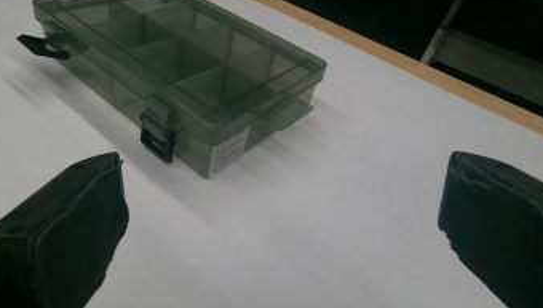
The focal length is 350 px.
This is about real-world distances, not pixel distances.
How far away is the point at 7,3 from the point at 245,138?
30.5cm

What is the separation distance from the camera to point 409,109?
351mm

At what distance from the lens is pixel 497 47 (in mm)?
1493

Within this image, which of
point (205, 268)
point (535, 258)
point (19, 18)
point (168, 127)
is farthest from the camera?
point (19, 18)

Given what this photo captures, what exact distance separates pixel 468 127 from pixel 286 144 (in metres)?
0.199

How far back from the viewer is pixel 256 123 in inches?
9.31

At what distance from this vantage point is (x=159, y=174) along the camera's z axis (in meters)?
0.219

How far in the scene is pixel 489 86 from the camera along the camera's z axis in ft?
5.520

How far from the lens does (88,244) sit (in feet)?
0.228

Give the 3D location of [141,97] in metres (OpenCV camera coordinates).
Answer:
(-0.084, -0.036, 0.218)

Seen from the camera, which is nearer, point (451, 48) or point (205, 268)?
point (205, 268)

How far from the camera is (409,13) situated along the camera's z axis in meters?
1.660

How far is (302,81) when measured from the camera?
0.259m

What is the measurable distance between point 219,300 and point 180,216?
0.054m

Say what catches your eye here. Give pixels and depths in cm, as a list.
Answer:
- box [176,54]: 26.9 cm

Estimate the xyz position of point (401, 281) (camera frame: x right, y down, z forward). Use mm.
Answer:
(74, 73, 204)

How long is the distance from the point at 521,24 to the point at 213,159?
173.6 cm
